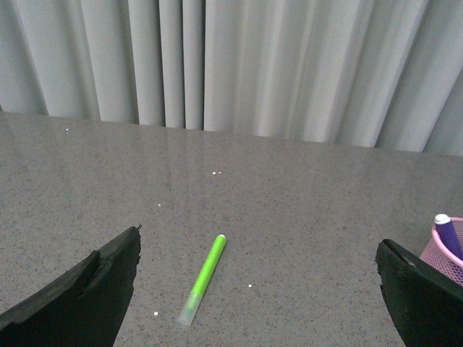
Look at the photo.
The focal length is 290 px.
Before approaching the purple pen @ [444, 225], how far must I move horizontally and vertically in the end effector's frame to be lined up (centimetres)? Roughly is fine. 23 to the right, 13 down
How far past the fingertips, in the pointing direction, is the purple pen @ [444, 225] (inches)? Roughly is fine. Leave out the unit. 7
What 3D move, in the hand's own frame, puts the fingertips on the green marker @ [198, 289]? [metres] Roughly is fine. 0.05 to the left, 0.21 down, 0.15 forward
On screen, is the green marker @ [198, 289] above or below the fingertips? below
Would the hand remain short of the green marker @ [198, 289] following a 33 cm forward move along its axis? nope
